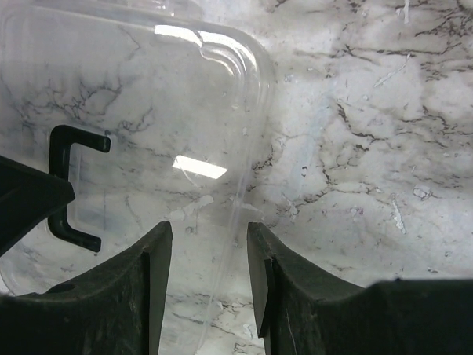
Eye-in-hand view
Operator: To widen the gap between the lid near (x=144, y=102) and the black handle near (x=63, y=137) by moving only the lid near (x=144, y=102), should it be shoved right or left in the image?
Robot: right
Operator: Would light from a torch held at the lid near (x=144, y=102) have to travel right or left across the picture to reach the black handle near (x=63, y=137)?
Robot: left
